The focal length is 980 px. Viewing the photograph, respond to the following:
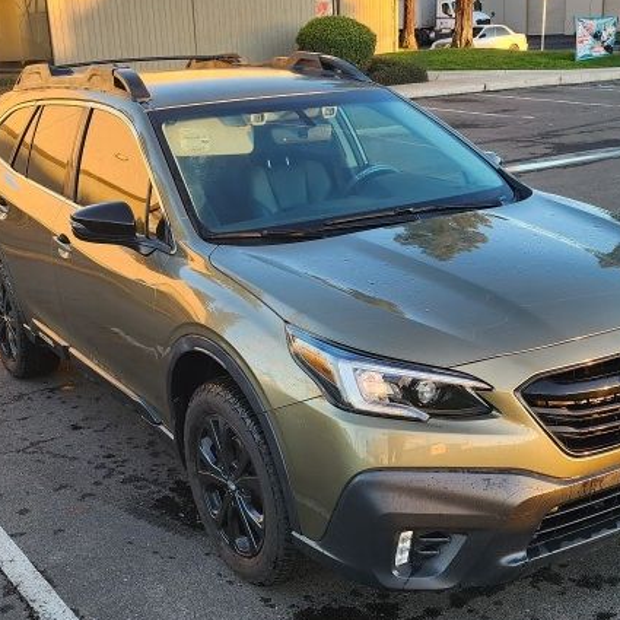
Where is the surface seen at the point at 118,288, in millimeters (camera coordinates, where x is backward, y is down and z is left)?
(-4154, -90, 809)

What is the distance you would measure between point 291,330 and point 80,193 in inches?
73.8

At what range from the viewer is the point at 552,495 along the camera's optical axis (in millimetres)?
2887

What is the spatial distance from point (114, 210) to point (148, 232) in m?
0.19

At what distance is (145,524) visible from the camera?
410 cm

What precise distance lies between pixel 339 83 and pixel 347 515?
8.69 ft

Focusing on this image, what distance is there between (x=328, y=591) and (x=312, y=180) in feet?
5.69

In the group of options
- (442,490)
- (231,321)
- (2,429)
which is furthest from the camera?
(2,429)

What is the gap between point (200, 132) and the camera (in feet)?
13.9

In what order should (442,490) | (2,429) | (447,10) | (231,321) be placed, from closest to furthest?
(442,490), (231,321), (2,429), (447,10)

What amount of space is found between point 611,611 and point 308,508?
1146mm

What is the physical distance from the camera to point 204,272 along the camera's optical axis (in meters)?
3.60

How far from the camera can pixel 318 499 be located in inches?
120

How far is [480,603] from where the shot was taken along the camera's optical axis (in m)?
3.43

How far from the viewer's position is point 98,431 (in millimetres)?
5103

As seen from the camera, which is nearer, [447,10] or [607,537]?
[607,537]

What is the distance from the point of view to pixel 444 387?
2.92 m

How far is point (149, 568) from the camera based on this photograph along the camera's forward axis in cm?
375

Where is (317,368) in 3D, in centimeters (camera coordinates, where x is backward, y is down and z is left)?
(-304, 18, -2)

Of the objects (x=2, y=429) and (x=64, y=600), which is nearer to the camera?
(x=64, y=600)

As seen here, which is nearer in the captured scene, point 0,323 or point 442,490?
point 442,490

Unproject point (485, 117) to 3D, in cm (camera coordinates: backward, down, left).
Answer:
(-1929, -375, -342)

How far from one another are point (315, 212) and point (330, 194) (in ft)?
0.59
